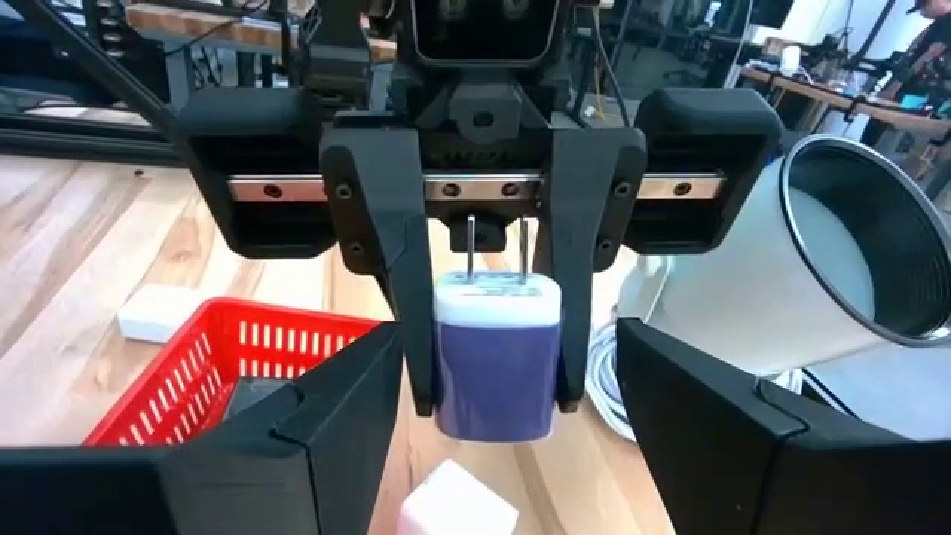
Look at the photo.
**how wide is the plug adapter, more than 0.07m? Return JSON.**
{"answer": false}

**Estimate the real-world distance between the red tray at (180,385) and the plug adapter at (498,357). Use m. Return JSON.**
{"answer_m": 0.213}

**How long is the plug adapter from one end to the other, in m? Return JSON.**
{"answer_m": 0.038}

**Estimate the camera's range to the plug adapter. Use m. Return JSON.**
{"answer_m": 0.103}

